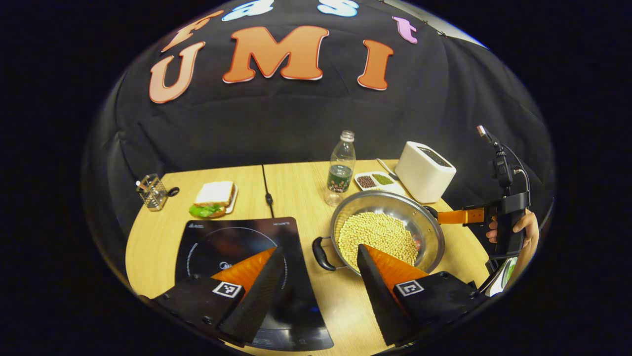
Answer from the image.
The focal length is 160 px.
Prompt: how about point x=263, y=120, is it farther than 36cm from the camera
Response: Yes.

Prompt: the depth at point x=294, y=70?
Response: Roughly 43.3cm.

Prompt: If I drew a straight line from point x=246, y=96 to point x=294, y=70, how long would it be?
Response: Roughly 20.5cm.

